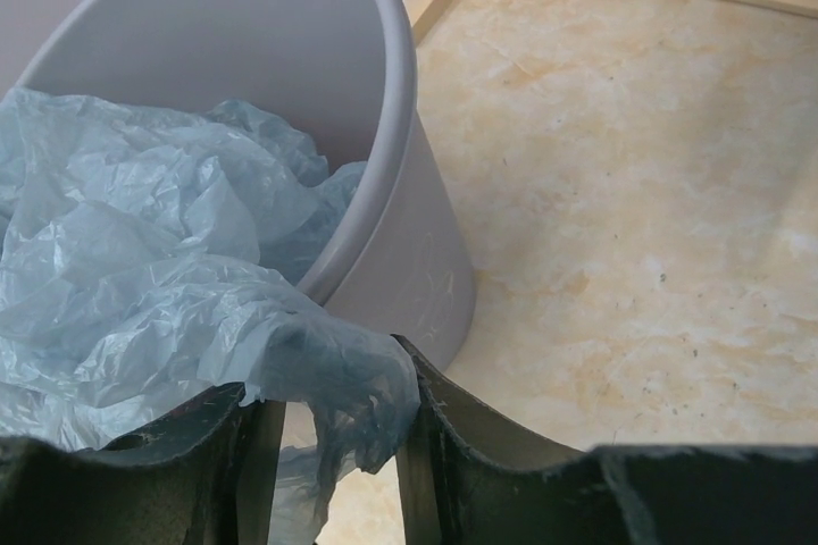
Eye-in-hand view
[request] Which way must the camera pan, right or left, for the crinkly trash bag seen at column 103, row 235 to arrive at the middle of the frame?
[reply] Left
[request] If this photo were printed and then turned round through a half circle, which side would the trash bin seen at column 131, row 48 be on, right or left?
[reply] Right
